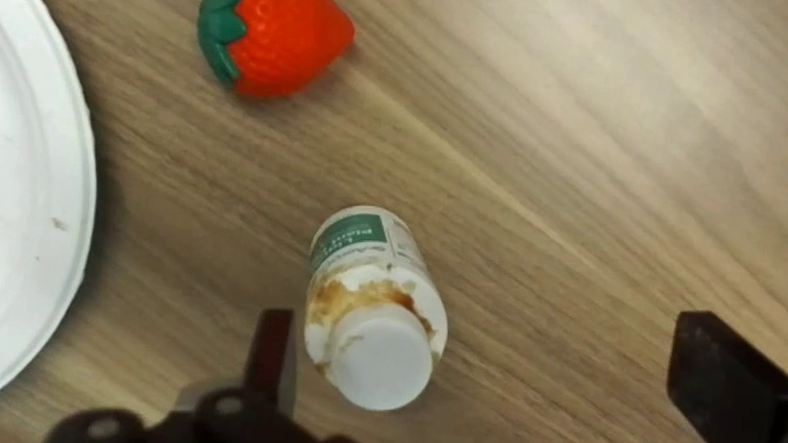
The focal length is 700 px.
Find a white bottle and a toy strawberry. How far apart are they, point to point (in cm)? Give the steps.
White bottle: pixel (355, 258), depth: about 20.8 cm
Toy strawberry: pixel (287, 28), depth: about 21.2 cm
Offset across the image: about 7.2 cm
Depth offset = 21.2 - 20.8 = 0.4 cm
Total distance = sqrt(offset across the image^2 + depth offset^2) = sqrt(7.2^2 + 0.4^2) = 7.2 cm
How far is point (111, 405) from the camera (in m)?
0.29
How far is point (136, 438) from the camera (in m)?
0.11
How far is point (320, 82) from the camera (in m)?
0.26
